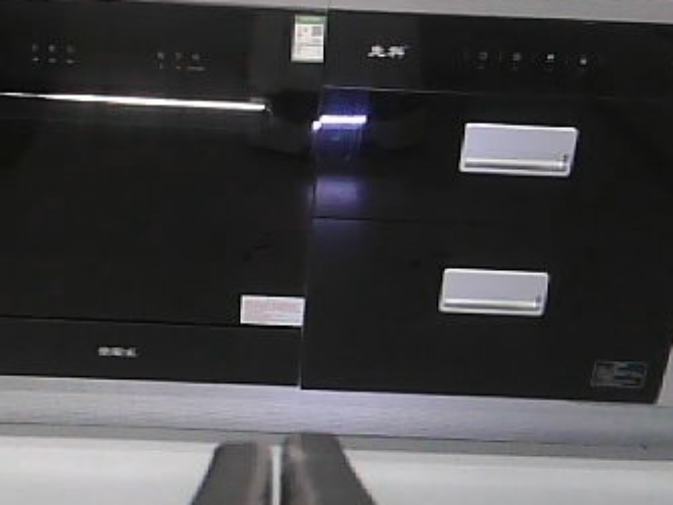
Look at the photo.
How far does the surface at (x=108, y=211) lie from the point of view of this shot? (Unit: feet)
4.8 ft
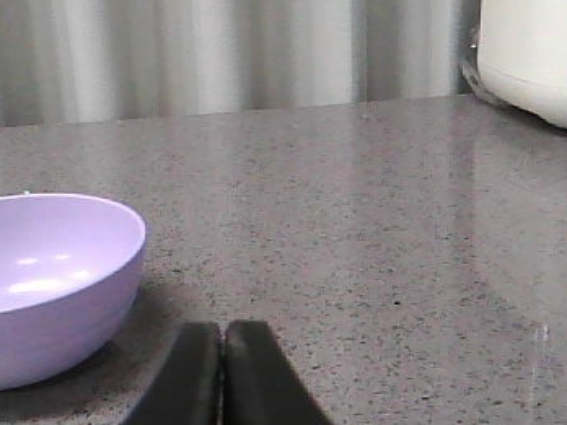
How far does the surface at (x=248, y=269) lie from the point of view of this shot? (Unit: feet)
1.6 ft
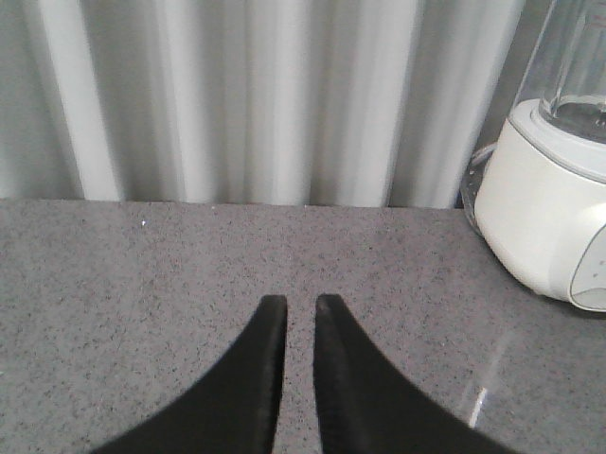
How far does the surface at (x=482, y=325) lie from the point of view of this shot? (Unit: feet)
1.7 ft
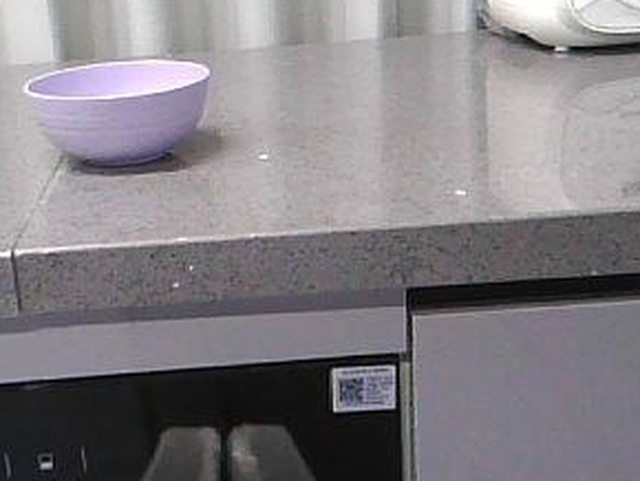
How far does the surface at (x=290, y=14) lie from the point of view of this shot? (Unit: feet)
4.1 ft
